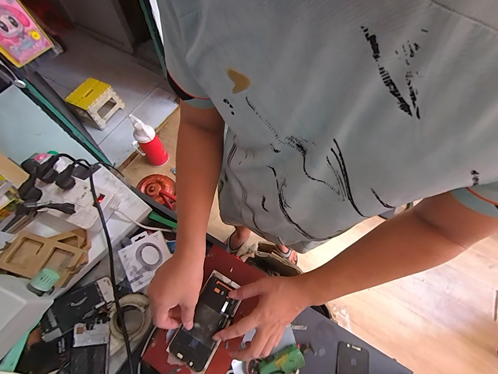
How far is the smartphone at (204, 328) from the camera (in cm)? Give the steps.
Edge pixels: (230, 280), (184, 363)
Physical span across the view ≈ 18.2 cm
Span in the image = √((230 − 184)² + (363 − 280)²) = 95 px
Focal length ≈ 220 px
Distance from the camera = focal length × physical span ÷ span in the image = 220 × 18.2 ÷ 95 = 42.1 cm
